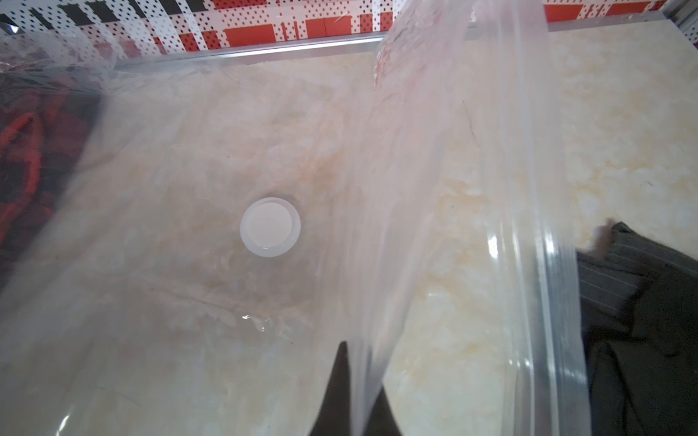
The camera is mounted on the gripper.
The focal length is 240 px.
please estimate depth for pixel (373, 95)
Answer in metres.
About 0.308 metres
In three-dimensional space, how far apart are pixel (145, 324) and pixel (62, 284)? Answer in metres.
About 0.091 metres
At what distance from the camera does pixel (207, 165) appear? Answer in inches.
About 10.5 inches
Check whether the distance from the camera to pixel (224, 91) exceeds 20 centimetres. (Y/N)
Y
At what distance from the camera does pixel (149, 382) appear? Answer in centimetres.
About 19.6 centimetres
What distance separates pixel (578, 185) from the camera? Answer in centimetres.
About 26.6 centimetres
